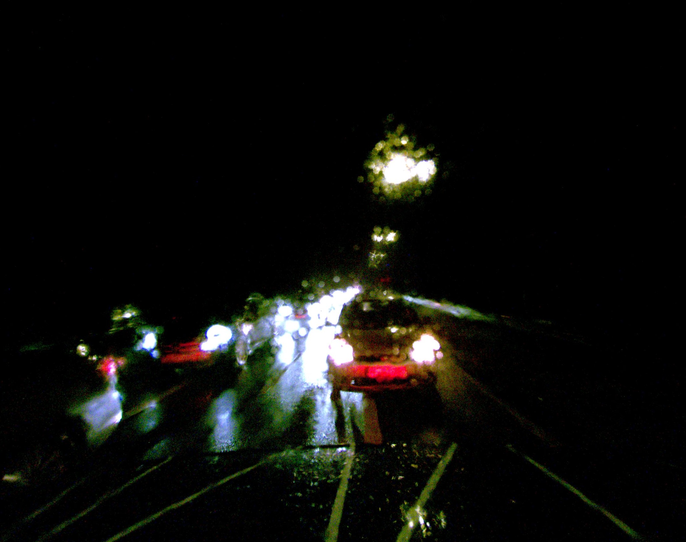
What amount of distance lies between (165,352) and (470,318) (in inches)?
313

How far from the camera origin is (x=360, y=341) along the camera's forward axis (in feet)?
14.7

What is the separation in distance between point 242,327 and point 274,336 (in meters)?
2.39

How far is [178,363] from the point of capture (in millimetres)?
5581

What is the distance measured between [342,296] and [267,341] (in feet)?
78.0

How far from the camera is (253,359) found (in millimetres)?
7586

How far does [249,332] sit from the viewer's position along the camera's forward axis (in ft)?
23.0

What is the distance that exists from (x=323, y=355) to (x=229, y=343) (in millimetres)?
2628

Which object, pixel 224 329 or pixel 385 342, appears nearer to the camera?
pixel 385 342

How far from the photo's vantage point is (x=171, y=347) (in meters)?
5.57

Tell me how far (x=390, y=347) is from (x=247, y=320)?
4.12m

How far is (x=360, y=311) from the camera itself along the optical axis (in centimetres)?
563

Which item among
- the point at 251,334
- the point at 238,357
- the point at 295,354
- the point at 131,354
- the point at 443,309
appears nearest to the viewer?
the point at 131,354

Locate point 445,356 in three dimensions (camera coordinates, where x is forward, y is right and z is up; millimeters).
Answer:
(7000, 2456, -2030)

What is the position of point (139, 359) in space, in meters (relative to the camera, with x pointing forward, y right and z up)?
(5.42, -3.62, -1.57)

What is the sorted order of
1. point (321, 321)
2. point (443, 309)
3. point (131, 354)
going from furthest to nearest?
point (321, 321) > point (443, 309) > point (131, 354)

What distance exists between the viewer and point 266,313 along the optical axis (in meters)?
8.83

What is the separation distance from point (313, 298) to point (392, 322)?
33.1 feet

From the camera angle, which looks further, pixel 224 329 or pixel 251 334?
pixel 251 334

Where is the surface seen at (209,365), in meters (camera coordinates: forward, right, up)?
(5.61, -2.49, -1.76)

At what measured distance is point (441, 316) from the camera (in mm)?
13160

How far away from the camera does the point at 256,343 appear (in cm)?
739
